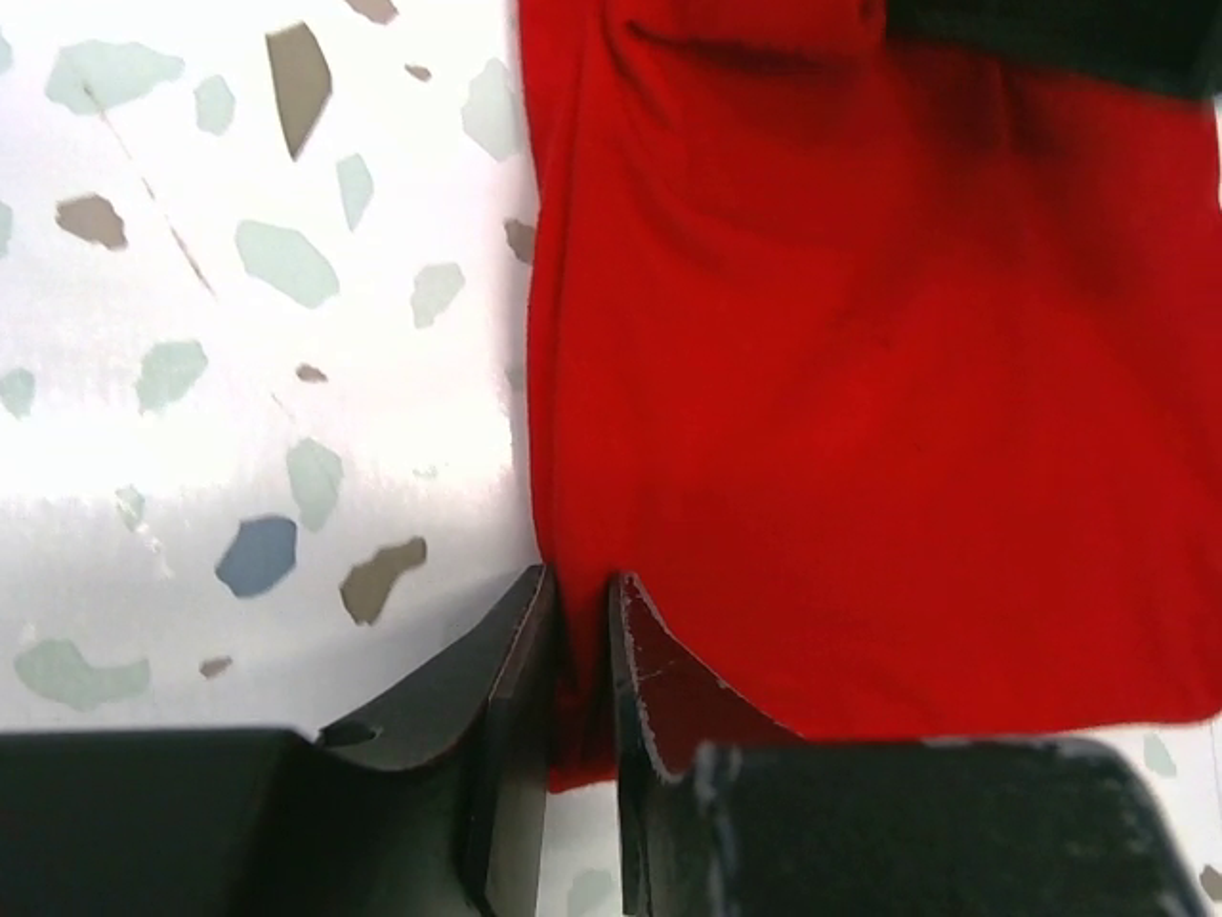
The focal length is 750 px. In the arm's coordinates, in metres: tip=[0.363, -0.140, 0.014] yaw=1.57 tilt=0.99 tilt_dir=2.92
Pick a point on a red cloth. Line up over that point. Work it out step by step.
Red cloth: pixel (875, 304)
Going straight down, the gripper lands at: (581, 587)
Gap right in the image ≈ 0.072 m
Gap up in the image ≈ 0.065 m
Image right, in the arm's axes = (cos(yaw), sin(yaw)) = (cos(1.57), sin(1.57)) = (0.001, 1.000)
Image up, in the arm's axes = (-sin(yaw), cos(yaw)) = (-1.000, 0.001)
Move = gap right × image right + gap up × image up = 0.072 × (0.001, 1.000) + 0.065 × (-1.000, 0.001) = (-0.065, 0.072) m
New position = tip + move = (0.363, -0.140) + (-0.065, 0.072) = (0.298, -0.068) m
Distance to move = √((-0.065)² + 0.072²) = 0.097 m
Lined up before the move (within 0.02 m)? 0.097 ≥ 0.02, so no
